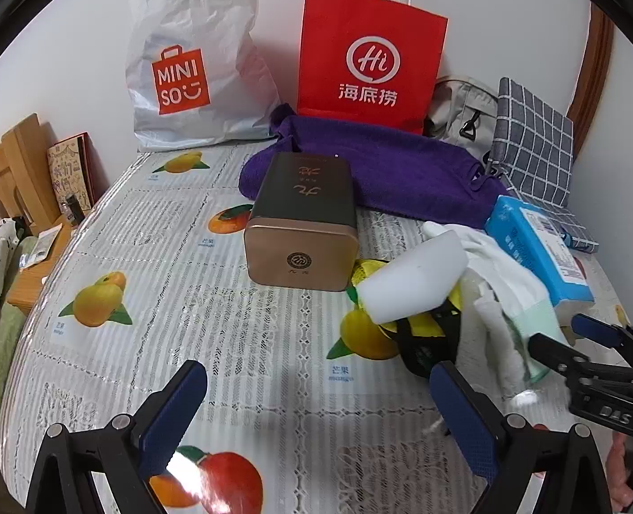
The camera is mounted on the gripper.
Q: Figure out whether the spot at pixel <325, 170> or the spot at pixel <218, 361> is nearer the camera.
a) the spot at pixel <325, 170>
b) the spot at pixel <218, 361>
A: b) the spot at pixel <218, 361>
Q: How far away from the viewer does the spot at pixel <339, 291> sit?
a) 8.2 cm
b) 22.5 cm
c) 37.3 cm
d) 13.6 cm
A: b) 22.5 cm
Q: How far is the spot at pixel <325, 170> away from the spot at pixel <246, 111>?
a) 22.1 cm
b) 34.8 cm
c) 8.9 cm
d) 14.0 cm
A: a) 22.1 cm
Q: the depth at the spot at pixel <246, 111>?
a) 21.8 cm
b) 13.1 cm
c) 7.9 cm
d) 36.4 cm
A: d) 36.4 cm
